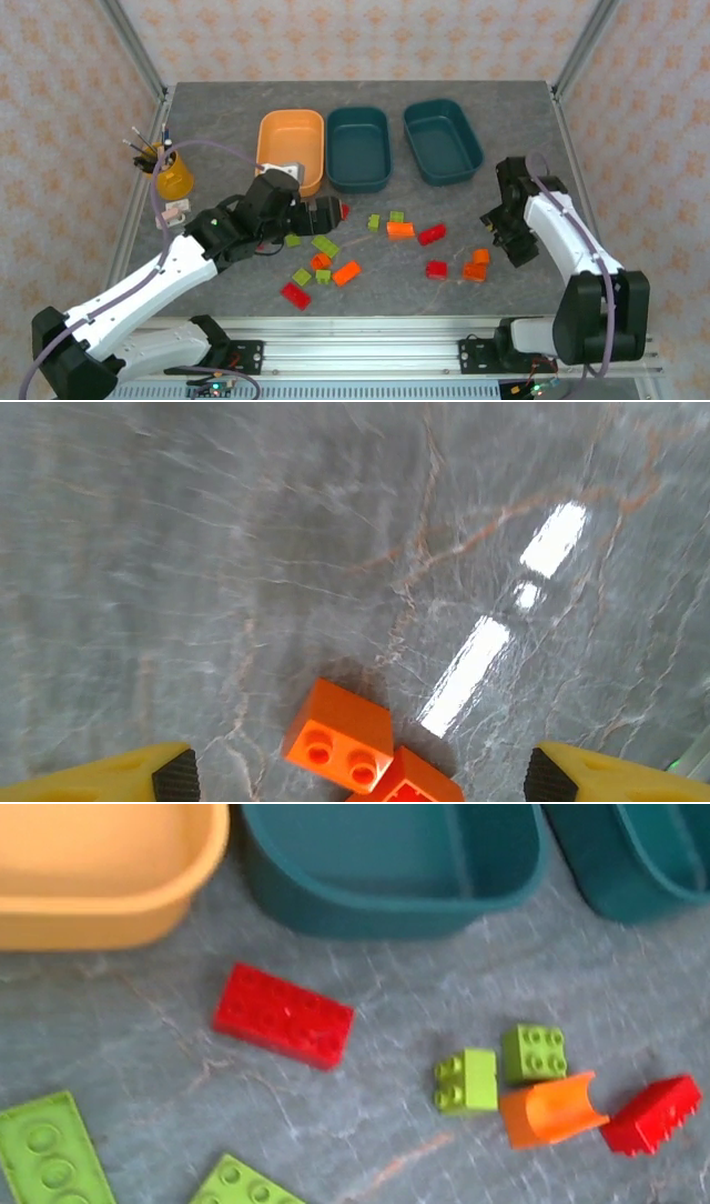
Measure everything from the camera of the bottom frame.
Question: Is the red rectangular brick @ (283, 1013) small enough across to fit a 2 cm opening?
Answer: No.

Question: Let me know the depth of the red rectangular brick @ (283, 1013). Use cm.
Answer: Approximately 28 cm.

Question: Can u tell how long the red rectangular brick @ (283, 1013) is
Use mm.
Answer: close to 64 mm

